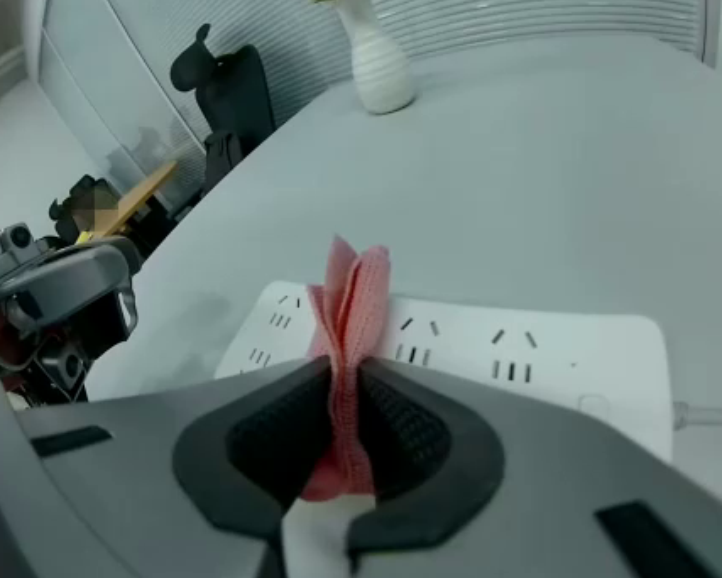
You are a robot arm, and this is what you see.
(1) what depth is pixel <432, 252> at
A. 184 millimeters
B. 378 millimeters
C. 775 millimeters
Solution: A
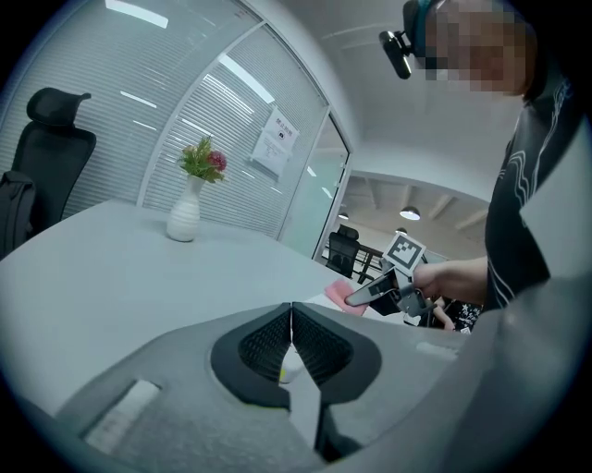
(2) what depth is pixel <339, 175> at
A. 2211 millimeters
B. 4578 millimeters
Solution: A
